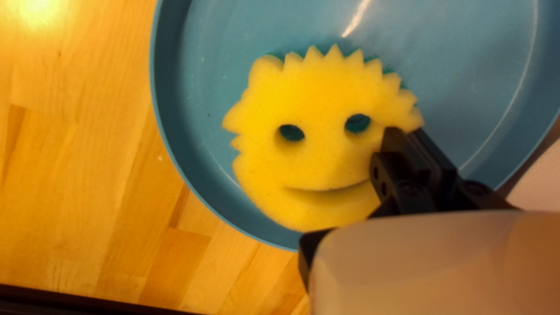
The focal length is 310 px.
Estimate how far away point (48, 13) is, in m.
0.156
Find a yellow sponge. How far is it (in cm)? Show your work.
Position in the image: (315, 157)
Opposite edges: (271, 218), (361, 50)
Apparent span = sqrt((361 - 271)^2 + (218 - 50)^2) = 191 px
True span: about 9.7 cm
Depth = focal length * true span / apparent span = 310 * 9.7 / 191 = 15.7 cm
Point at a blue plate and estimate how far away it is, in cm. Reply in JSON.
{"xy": [467, 64], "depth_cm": 19.8}
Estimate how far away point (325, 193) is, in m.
0.171
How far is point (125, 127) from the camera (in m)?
0.190
